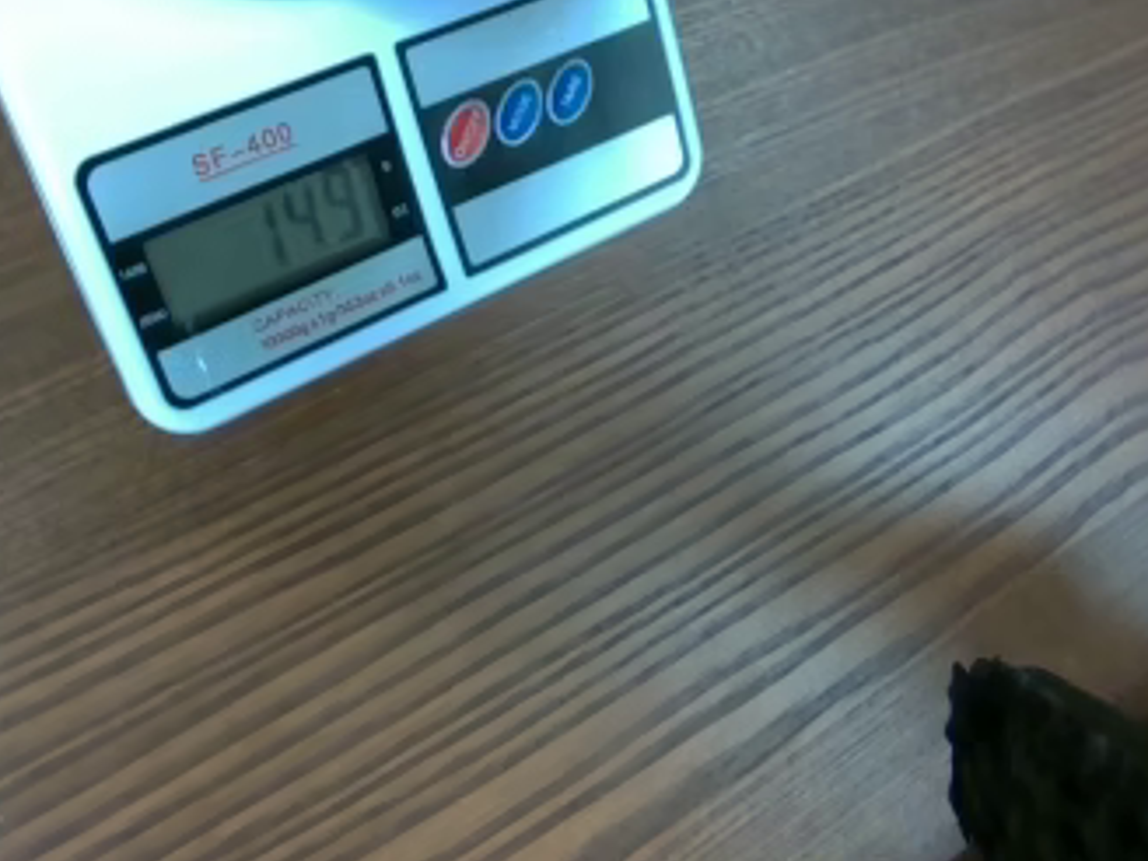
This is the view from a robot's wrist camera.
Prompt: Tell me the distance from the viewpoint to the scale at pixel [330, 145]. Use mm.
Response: 243

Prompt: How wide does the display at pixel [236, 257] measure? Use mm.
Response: 21

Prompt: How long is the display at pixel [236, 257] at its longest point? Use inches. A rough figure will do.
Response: 2

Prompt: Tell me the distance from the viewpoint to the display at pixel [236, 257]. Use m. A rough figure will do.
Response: 0.24

